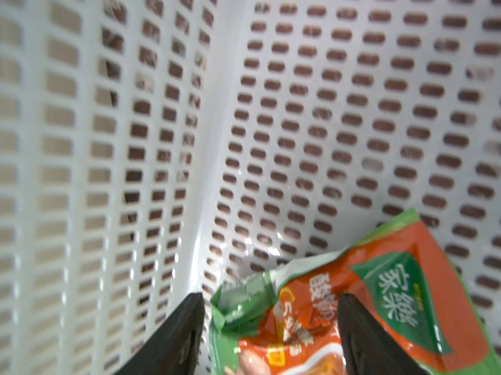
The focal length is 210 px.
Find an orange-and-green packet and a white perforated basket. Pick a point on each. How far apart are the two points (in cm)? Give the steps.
Orange-and-green packet: pixel (275, 327), depth ≈ 11.2 cm
White perforated basket: pixel (199, 141), depth ≈ 12.6 cm
Difference in the image plane ≈ 10.5 cm
Depth difference = 12.6 - 11.2 = 1.4 cm
Straight-line distance = √(difference in the image plane² + depth difference²) = √(10.5² + 1.4²) = 10.6 cm
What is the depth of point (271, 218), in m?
0.129
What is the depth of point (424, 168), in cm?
10.4
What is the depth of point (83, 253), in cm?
9.4
